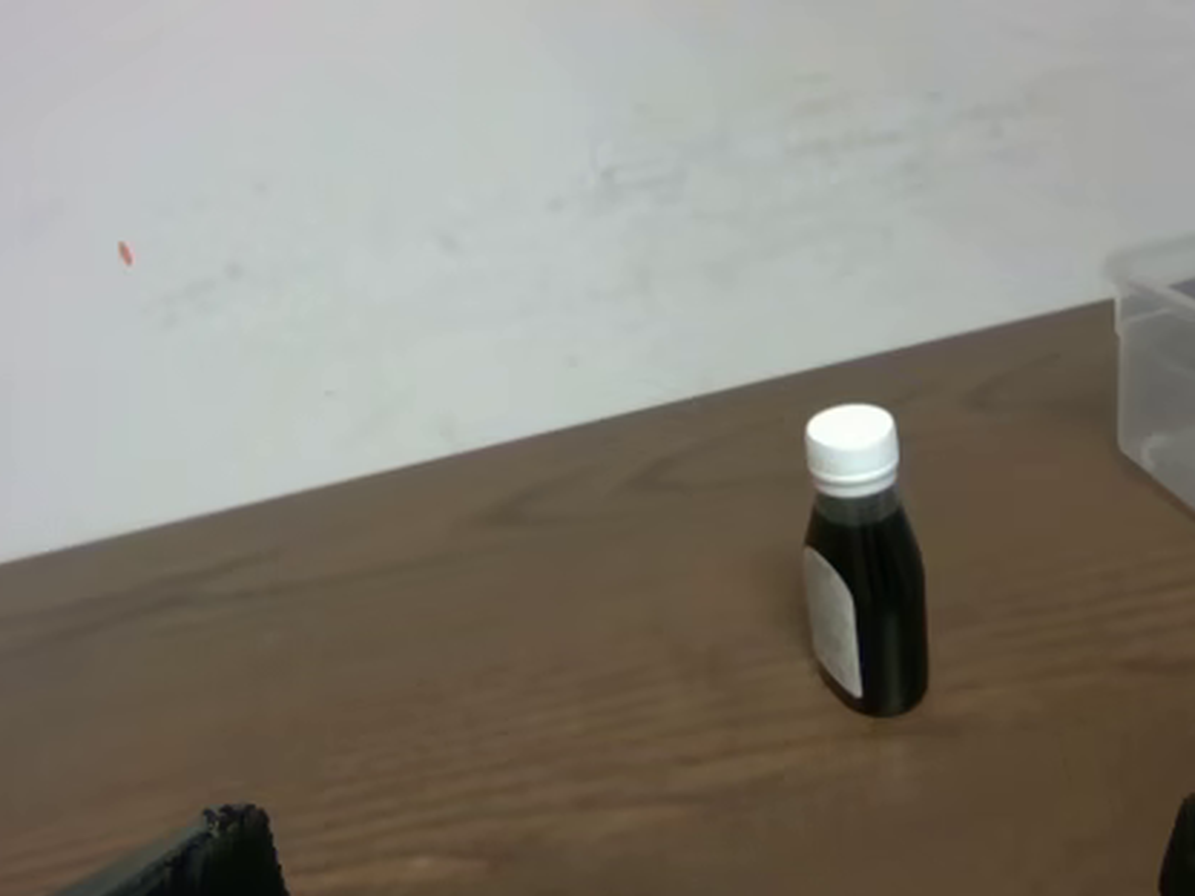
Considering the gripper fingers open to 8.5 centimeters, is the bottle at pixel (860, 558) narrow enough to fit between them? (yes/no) yes
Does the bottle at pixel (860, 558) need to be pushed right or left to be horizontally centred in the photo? left
